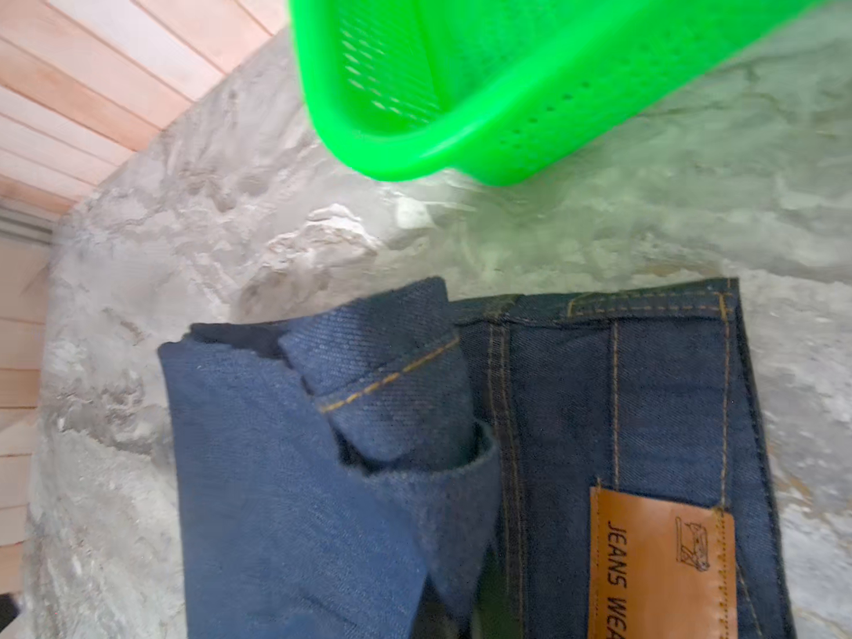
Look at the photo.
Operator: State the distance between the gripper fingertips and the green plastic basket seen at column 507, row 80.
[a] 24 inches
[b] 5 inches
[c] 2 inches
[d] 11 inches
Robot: [b] 5 inches
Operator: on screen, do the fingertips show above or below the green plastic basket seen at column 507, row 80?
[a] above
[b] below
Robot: [b] below
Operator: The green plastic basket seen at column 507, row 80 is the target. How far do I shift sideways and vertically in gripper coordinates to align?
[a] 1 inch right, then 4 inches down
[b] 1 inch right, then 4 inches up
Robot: [b] 1 inch right, then 4 inches up
